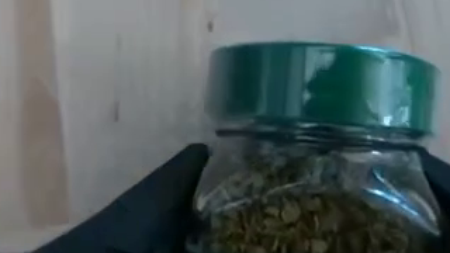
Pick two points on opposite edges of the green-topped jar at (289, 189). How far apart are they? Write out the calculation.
Physical span ≈ 4.0 cm
Opposite edges: (197, 189), (429, 189)
Span in pixels = 429 − 197 = 232 px
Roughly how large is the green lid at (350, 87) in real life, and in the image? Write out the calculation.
Physical span ≈ 4.1 cm
Opposite edges: (208, 78), (433, 93)
Span in pixels = √((433 − 208)² + (93 − 78)²) = 225 px
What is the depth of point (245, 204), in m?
0.07
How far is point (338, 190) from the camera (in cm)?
7.3
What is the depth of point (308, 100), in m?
0.07
